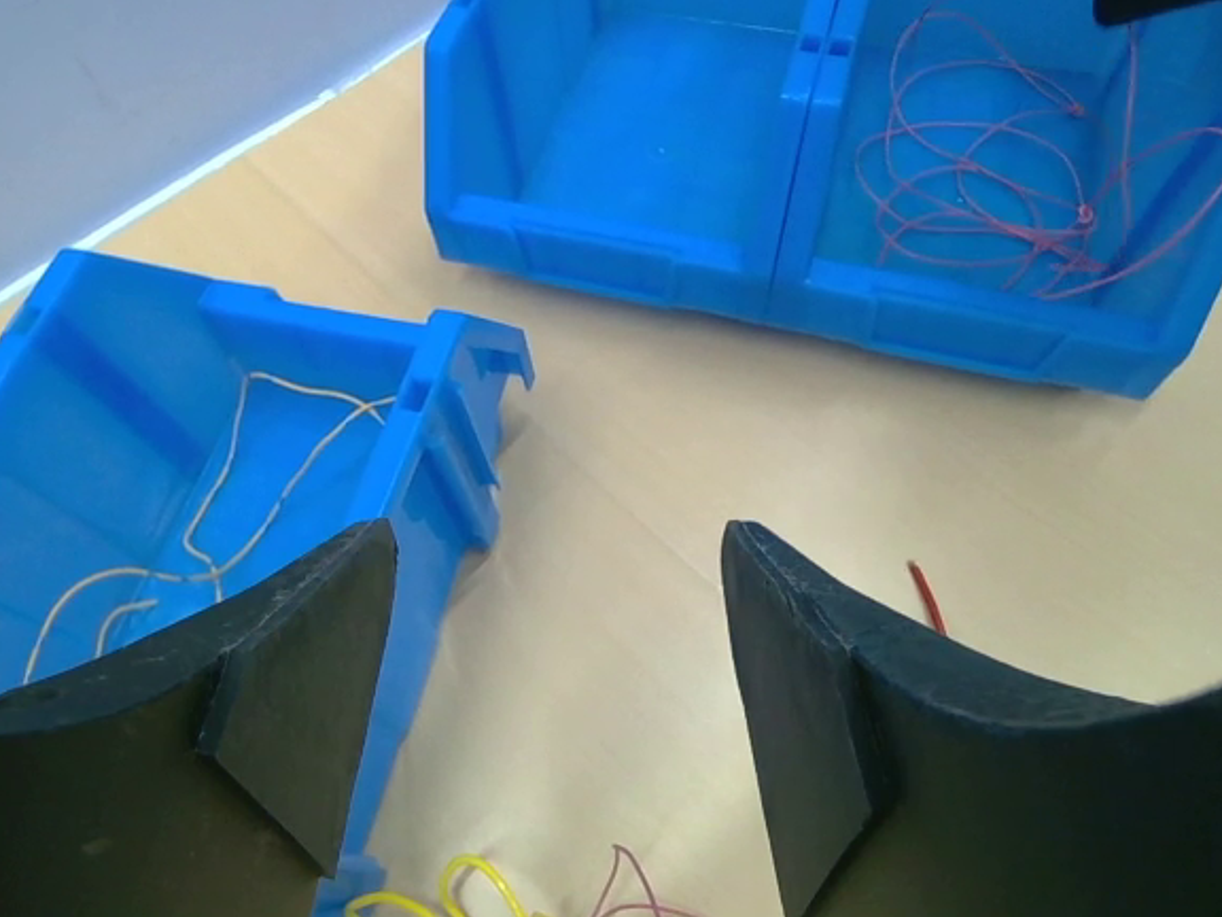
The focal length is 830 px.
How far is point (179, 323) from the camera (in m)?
0.333
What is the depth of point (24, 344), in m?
0.268
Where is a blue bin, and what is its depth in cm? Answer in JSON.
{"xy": [622, 71], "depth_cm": 46.8}
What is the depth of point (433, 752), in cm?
30.5
